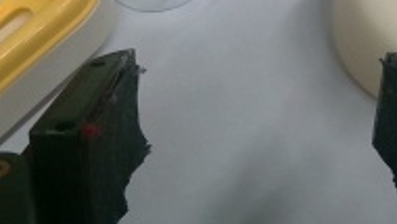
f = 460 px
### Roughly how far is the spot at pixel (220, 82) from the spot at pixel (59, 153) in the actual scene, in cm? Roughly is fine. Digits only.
10

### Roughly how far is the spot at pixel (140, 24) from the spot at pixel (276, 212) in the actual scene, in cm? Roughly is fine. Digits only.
8

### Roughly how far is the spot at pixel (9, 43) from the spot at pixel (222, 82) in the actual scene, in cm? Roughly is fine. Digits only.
7

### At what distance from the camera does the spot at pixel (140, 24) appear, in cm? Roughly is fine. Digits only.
17

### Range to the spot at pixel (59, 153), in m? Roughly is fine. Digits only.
0.07

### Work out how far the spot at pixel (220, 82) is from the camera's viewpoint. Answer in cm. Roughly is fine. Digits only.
16

